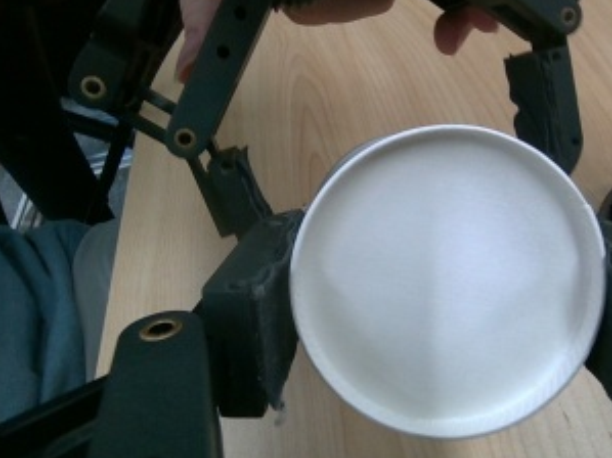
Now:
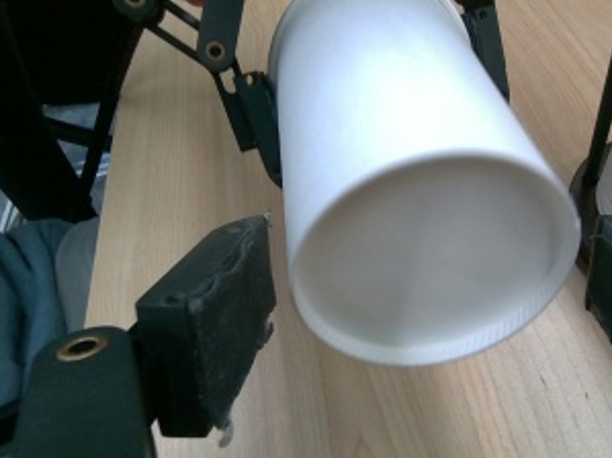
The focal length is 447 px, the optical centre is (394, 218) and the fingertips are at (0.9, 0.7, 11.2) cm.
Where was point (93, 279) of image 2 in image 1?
[112, 286]
